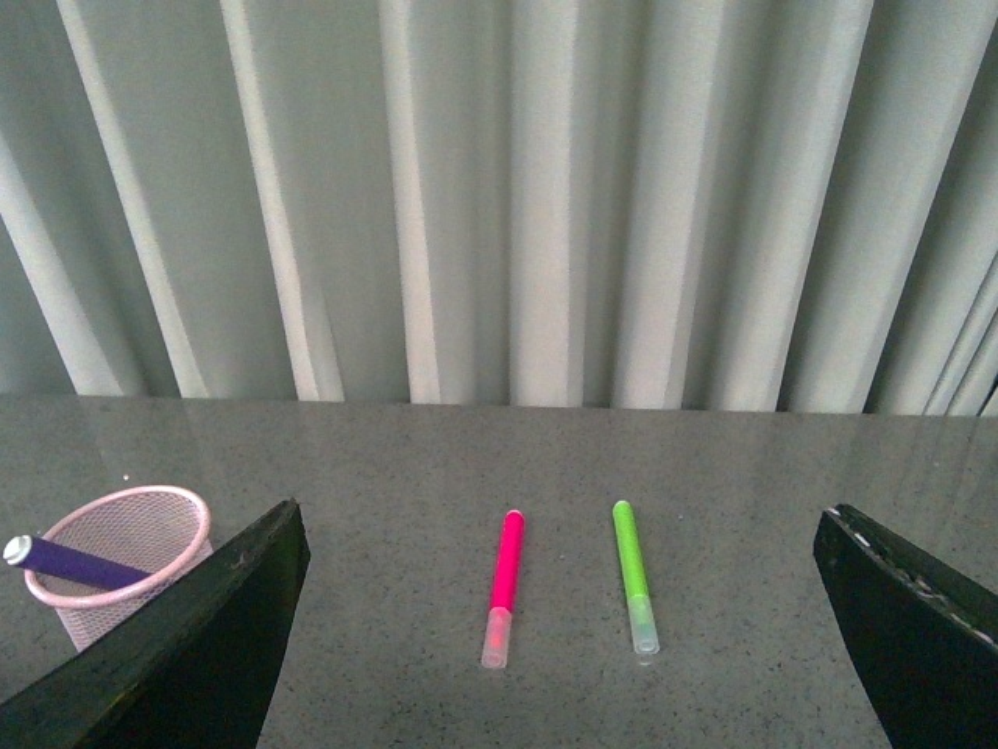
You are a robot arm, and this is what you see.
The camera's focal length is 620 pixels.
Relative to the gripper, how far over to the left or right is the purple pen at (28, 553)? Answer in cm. Left: 23.2 centimeters
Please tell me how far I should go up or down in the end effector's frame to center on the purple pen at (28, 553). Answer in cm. Down: 14.7 centimeters
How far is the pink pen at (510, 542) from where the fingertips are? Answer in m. 0.370 meters
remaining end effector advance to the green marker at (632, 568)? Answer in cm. 23.5 centimeters
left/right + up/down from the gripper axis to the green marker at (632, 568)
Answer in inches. Right: 3.3 inches, down: 10.3 inches
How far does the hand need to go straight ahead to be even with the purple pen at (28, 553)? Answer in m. 0.136 meters
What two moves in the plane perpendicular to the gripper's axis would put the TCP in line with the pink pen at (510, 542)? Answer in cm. Left: 0.1 centimeters, down: 26.2 centimeters
